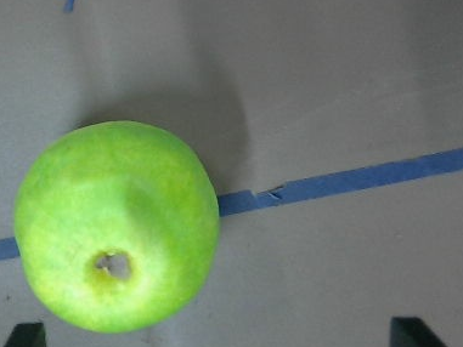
- gripper opening for the green apple near (117, 208) (centimeters): 7.4
